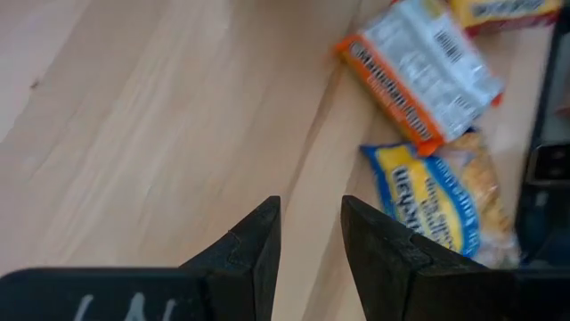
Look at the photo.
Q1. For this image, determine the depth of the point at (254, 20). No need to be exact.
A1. Its depth is about 24 centimeters.

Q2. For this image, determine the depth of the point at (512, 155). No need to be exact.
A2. Its depth is about 29 centimeters.

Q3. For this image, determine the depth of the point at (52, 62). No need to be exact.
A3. Its depth is about 19 centimeters.

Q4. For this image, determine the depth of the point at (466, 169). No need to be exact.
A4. Its depth is about 24 centimeters.

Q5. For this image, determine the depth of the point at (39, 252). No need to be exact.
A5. Its depth is about 18 centimeters.

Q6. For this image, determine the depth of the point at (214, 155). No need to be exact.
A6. Its depth is about 22 centimeters.

